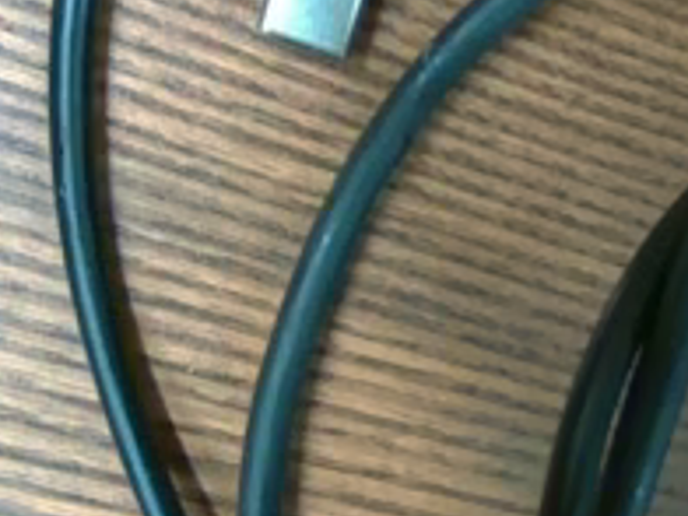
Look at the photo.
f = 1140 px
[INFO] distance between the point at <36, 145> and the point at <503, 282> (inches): 1.7
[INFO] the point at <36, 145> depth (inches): 4.1
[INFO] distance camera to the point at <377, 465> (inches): 4.4
